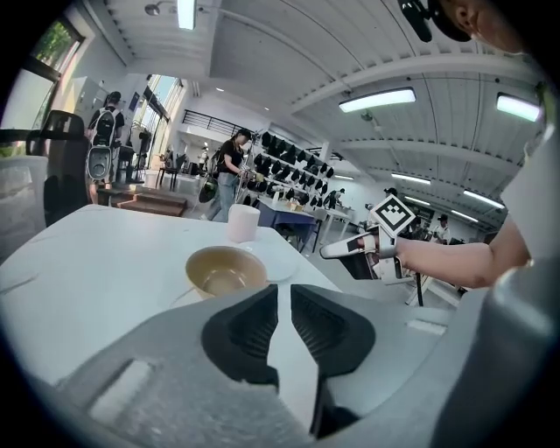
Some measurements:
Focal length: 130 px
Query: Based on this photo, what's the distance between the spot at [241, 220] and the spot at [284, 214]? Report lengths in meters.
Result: 1.27
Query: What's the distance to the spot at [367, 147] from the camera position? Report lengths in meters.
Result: 2.97
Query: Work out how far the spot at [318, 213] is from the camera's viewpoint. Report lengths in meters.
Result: 2.33
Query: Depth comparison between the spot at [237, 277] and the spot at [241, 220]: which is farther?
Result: spot at [241, 220]
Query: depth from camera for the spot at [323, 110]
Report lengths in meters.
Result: 2.41
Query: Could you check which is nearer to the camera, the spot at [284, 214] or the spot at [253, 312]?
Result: spot at [253, 312]
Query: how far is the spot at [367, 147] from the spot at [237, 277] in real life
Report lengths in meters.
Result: 4.18
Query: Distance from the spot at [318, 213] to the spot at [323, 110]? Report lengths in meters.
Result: 2.35
